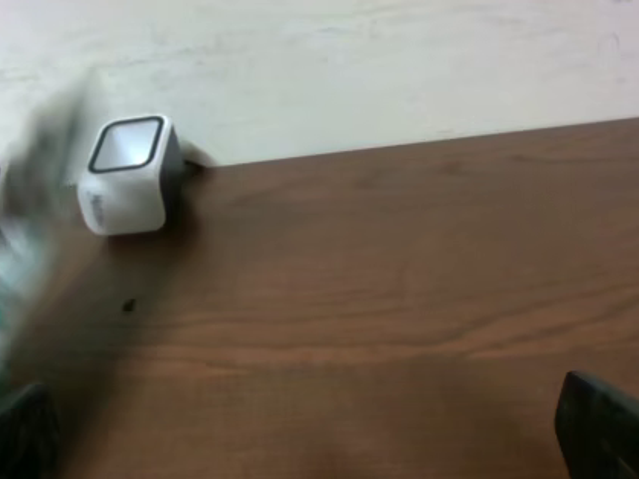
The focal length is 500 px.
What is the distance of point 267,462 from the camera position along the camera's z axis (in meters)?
0.266

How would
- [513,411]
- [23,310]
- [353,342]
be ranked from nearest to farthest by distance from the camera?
[513,411], [353,342], [23,310]

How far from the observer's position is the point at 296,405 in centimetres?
29.7

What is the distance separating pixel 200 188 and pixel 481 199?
0.312 m

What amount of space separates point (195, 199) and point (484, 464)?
411mm

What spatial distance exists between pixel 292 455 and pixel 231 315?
134 millimetres

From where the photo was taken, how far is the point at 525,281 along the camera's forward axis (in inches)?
14.37

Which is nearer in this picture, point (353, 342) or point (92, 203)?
point (353, 342)

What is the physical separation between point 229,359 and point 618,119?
0.521 m

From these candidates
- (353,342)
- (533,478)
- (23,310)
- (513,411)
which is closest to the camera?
(533,478)

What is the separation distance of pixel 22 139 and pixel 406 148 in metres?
0.484

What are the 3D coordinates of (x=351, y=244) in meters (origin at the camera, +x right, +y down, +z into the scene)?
(0.028, 0.005, 0.437)

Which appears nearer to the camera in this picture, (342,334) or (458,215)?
(342,334)

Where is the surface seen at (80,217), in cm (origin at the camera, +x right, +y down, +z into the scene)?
(-27.5, -2.5, 55.6)

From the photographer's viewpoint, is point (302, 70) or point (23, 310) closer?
point (23, 310)

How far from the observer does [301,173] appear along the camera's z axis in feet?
1.884

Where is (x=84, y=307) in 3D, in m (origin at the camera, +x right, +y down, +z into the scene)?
(-0.198, 0.057, 0.408)

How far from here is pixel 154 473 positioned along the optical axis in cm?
26.9

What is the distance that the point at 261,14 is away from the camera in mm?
531

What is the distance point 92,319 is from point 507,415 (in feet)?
1.029

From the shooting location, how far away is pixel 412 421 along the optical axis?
27.8cm

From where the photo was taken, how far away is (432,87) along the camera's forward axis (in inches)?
22.31

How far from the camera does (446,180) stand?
51.2cm
